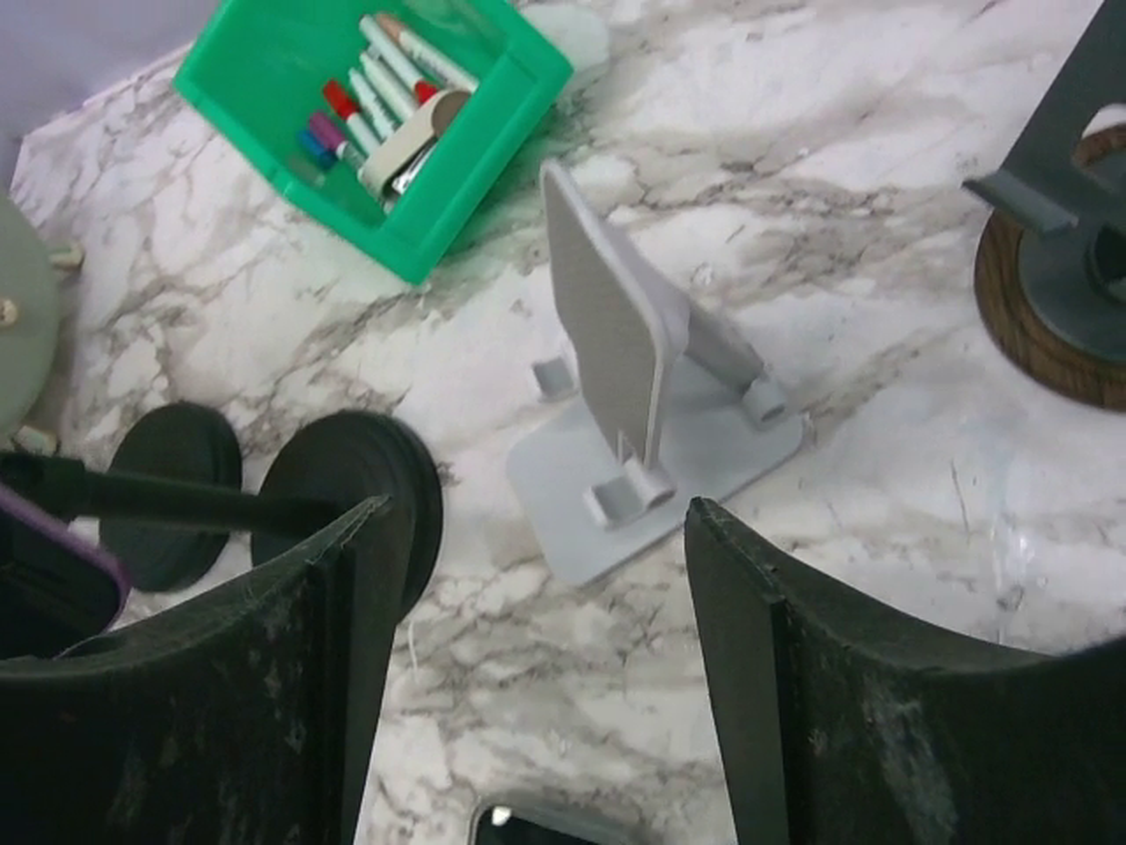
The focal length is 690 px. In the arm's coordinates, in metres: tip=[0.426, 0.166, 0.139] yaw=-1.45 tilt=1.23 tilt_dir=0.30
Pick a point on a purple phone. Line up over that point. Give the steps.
Purple phone: pixel (64, 590)
Where the gripper would land: (710, 570)
Gap right in the image ≈ -0.120 m
Gap up in the image ≈ -0.012 m
Image right, in the arm's axes = (cos(yaw), sin(yaw)) = (cos(-1.45), sin(-1.45)) = (0.121, -0.993)
Image up, in the arm's axes = (-sin(yaw), cos(yaw)) = (0.993, 0.121)
Move = gap right * image right + gap up * image up = -0.120 * (0.121, -0.993) + (-0.012) * (0.993, 0.121) = (-0.026, 0.118) m
Goal = tip + move = (0.426, 0.166) + (-0.026, 0.118) = (0.400, 0.284) m
Distance to move = sqrt((-0.026)^2 + 0.118^2) = 0.121 m
Lined up to begin with (within 0.02 m)? 0.121 >= 0.02, so no
